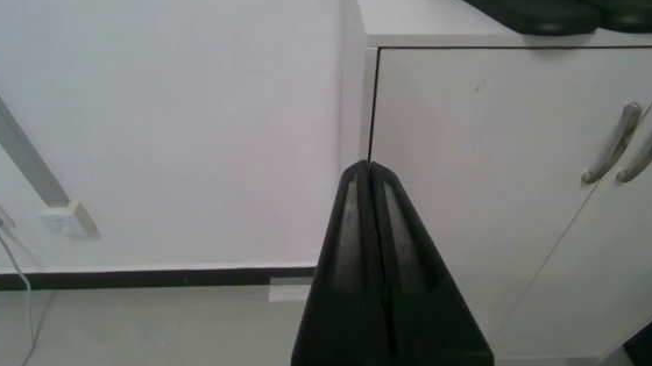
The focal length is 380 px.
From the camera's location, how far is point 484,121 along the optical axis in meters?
0.35

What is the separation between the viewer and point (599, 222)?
0.47 m

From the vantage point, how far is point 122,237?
2.953ft

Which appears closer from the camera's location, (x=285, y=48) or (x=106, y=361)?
(x=285, y=48)

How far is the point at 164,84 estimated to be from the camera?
643mm

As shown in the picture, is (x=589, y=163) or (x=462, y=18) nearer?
(x=462, y=18)

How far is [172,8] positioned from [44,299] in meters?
0.87

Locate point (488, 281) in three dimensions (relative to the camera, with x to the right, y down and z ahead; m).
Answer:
(0.242, 0.149, 0.553)

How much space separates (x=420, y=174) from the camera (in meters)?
0.39

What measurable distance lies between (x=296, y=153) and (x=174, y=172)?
252 mm

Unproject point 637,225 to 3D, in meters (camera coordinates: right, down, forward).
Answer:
(0.414, 0.057, 0.483)

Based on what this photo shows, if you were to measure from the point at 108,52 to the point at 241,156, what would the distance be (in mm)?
275

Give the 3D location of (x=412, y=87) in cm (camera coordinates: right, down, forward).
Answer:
(7.4, -8.2, 32.4)

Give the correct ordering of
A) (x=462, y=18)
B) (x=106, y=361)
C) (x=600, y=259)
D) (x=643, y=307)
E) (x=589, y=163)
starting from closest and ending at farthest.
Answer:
(x=462, y=18), (x=589, y=163), (x=600, y=259), (x=643, y=307), (x=106, y=361)

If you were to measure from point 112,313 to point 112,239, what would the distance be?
0.709ft

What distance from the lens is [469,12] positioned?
33.2 cm

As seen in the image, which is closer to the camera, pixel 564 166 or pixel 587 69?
pixel 587 69

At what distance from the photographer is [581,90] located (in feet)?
1.11

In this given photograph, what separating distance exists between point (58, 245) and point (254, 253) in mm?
464

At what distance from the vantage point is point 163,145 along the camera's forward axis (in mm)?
725

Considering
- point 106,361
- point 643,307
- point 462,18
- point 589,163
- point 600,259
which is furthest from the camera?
point 106,361

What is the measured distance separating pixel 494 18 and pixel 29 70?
69.6 centimetres

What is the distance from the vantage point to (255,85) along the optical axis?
2.129ft
